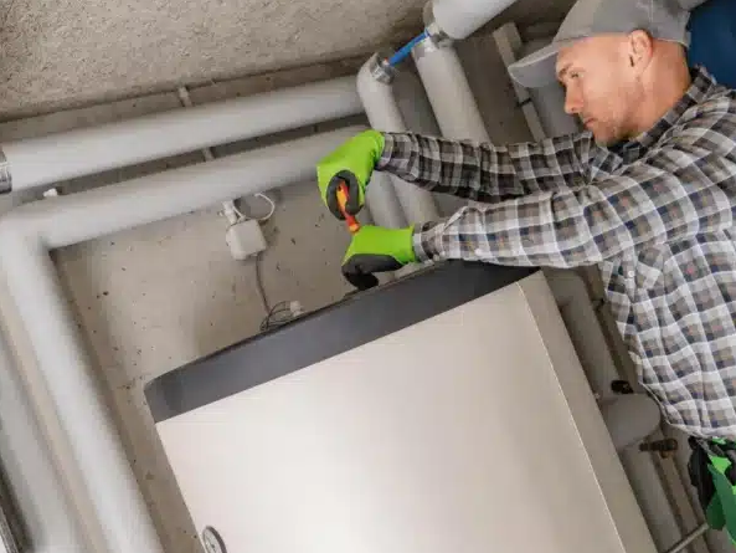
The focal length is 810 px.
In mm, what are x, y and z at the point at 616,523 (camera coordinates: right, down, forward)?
(349, 351, 1167)

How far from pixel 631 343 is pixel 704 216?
283 mm

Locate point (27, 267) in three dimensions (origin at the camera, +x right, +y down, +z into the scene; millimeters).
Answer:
(-554, -15, 1277)

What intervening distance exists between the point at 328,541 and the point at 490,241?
1.49ft

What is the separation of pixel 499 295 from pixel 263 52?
804 millimetres

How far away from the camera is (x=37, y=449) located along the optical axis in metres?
1.28

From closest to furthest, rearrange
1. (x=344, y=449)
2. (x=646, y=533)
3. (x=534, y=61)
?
(x=344, y=449), (x=646, y=533), (x=534, y=61)

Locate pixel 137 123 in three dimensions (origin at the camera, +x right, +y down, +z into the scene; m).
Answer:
(-0.41, -0.27, 1.44)

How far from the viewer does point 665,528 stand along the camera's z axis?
2034 millimetres

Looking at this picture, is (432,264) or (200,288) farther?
(200,288)

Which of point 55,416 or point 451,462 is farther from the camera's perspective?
point 55,416

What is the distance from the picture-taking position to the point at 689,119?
1.26 meters

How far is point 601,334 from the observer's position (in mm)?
1975

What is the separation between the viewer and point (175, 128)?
1460 millimetres

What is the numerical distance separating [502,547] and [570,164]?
783mm

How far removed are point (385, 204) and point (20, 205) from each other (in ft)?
2.45

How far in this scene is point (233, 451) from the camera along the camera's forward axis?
1055mm

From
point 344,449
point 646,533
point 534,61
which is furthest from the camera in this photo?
point 534,61

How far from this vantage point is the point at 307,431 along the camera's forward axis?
101 cm

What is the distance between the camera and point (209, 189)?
4.86 feet

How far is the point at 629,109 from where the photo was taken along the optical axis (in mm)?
1372

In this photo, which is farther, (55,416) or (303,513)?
(55,416)

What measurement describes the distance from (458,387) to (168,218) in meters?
0.71
